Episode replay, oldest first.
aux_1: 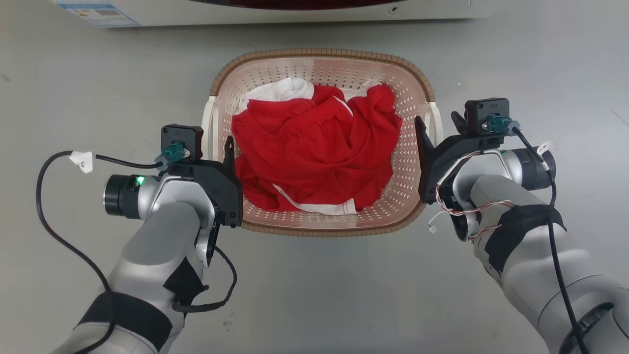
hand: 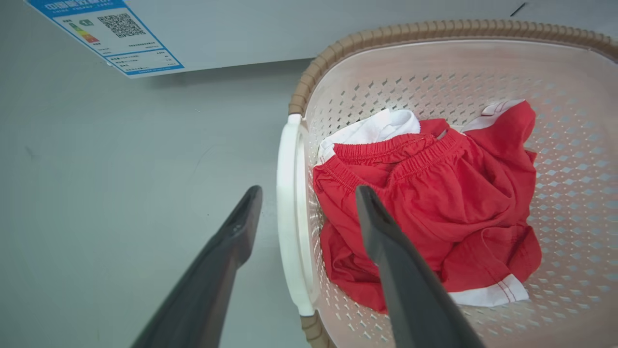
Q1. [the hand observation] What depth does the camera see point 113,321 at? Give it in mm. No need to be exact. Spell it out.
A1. two hundred seventy-one millimetres

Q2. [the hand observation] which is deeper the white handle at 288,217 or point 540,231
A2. point 540,231

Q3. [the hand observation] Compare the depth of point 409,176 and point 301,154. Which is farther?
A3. point 409,176

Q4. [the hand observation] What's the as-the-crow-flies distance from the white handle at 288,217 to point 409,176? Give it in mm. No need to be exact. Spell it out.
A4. one hundred fifty-eight millimetres

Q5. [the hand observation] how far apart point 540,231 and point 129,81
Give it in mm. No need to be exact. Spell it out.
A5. five hundred forty-one millimetres

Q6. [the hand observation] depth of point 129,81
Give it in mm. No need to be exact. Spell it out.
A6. three hundred five millimetres

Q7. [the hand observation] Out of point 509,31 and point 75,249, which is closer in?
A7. point 509,31

